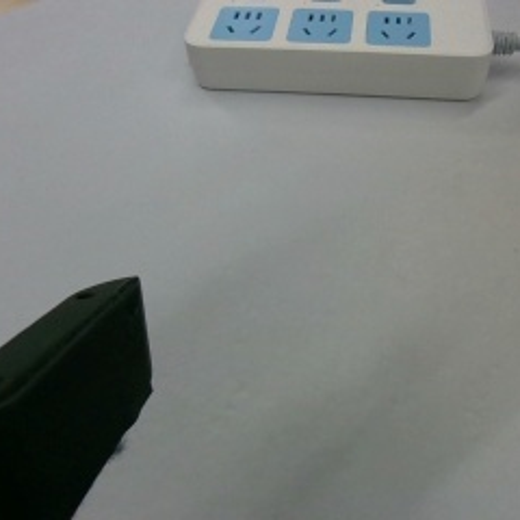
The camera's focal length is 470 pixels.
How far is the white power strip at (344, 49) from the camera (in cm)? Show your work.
True size ≈ 16.4 cm
Edge pixels: (187, 49), (492, 49)
Size in pixels = 492 - 187 = 305 px
Distance = focal length * true size / size in pixels = 470 * 16.4 / 305 = 25.3 cm
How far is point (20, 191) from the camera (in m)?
0.230
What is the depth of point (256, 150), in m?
0.245
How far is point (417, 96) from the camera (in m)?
0.265
